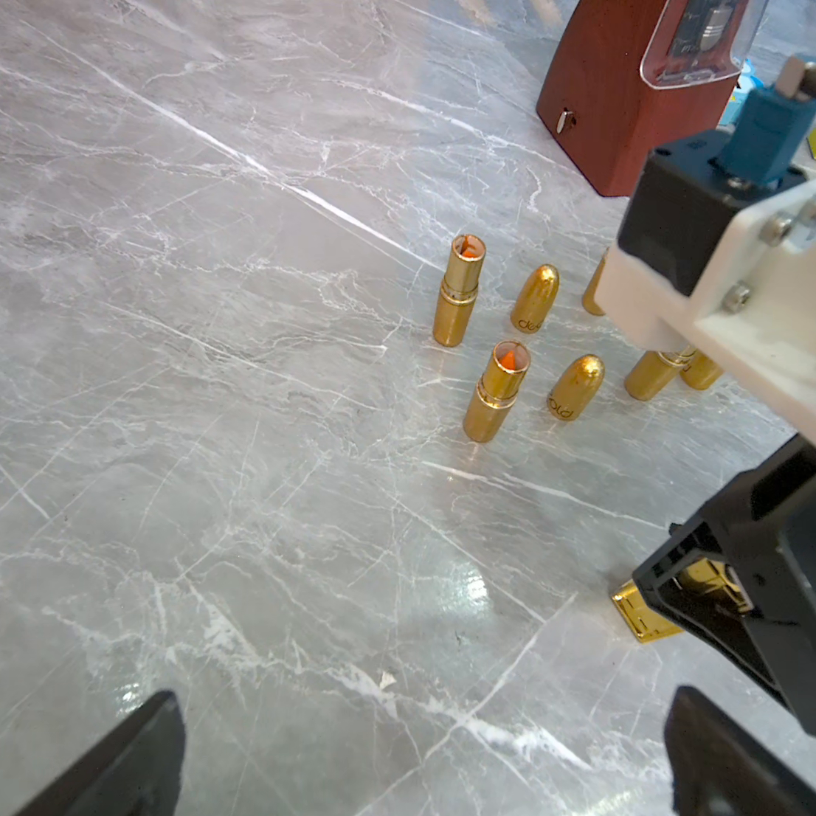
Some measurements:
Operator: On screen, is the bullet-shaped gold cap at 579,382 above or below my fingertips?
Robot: Above.
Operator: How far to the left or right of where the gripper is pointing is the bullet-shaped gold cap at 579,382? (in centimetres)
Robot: Right 7.3 cm.
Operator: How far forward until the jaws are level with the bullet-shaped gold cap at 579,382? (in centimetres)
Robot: 16.2 cm.
